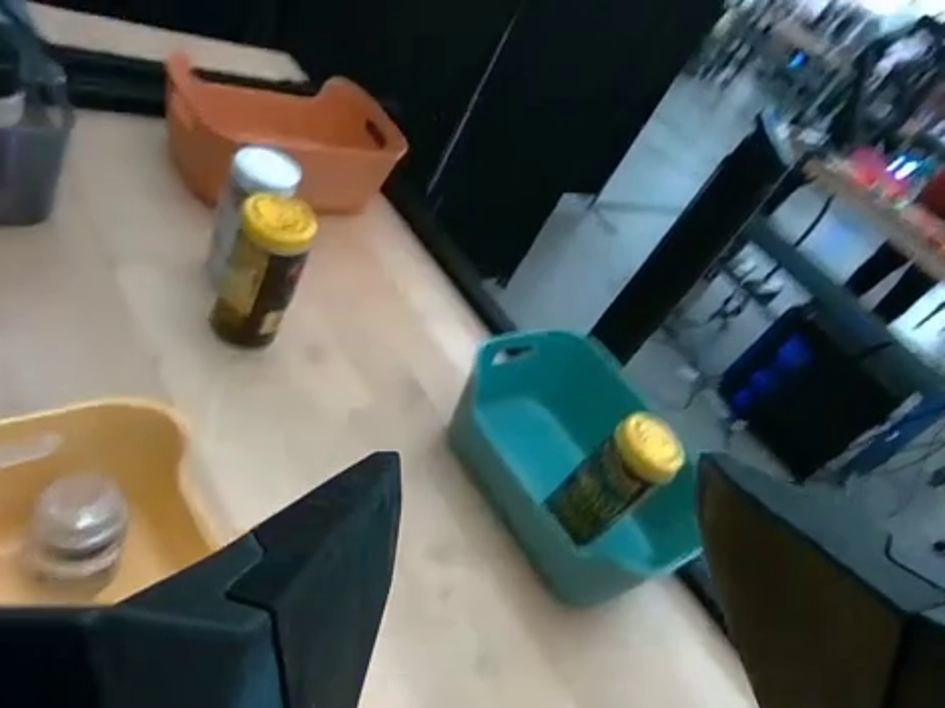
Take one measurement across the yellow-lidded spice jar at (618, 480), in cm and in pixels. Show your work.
True size ≈ 4.3 cm
Edge pixels: (596, 452), (636, 502)
Size in pixels = √((636 - 596)² + (502 - 452)²) = 64 px
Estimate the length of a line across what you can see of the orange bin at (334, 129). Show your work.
True size ≈ 19.9 cm
Edge pixels: (170, 125), (398, 158)
Size in pixels = √((398 - 170)² + (158 - 125)²) = 230 px
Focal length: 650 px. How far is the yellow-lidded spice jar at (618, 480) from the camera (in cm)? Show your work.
Depth = focal length · true size / size in pixels = 650 · 4.3 / 64 = 43.7 cm
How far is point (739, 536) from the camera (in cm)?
8.8
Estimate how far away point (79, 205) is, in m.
0.496
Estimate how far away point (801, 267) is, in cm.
245.4
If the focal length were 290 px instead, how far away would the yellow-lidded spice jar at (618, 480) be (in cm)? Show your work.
Depth = focal length · true size / size in pixels = 290 · 4.3 / 64 = 19.5 cm
